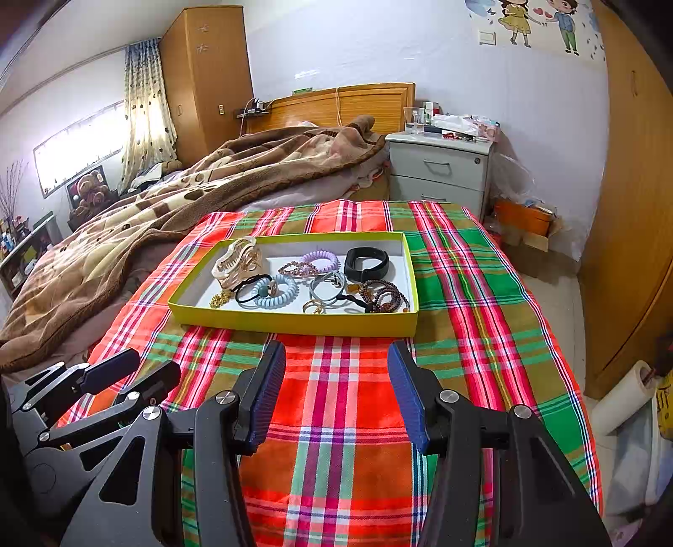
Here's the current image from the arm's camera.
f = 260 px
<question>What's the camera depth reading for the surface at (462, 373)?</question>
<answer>20.0 cm</answer>
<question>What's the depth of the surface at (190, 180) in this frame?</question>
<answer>103.4 cm</answer>
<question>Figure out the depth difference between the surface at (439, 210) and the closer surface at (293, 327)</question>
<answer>21.0 cm</answer>
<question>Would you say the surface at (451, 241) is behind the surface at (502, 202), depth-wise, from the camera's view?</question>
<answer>no</answer>
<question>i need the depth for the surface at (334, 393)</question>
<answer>20.3 cm</answer>
